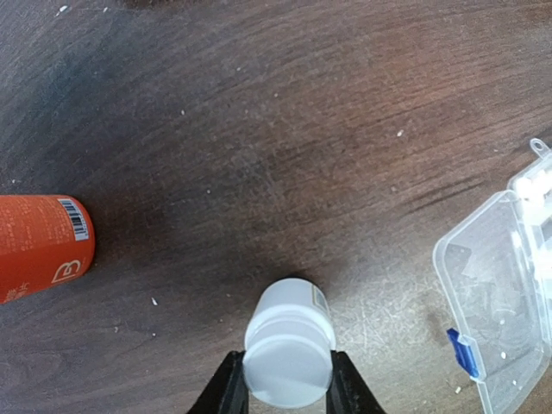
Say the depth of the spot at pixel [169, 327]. 0.150 meters.
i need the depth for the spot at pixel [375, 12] 0.131 meters.
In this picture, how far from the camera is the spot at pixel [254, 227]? 0.143 meters.
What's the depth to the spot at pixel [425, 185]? 0.136 meters.
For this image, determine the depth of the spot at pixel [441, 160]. 0.134 meters.
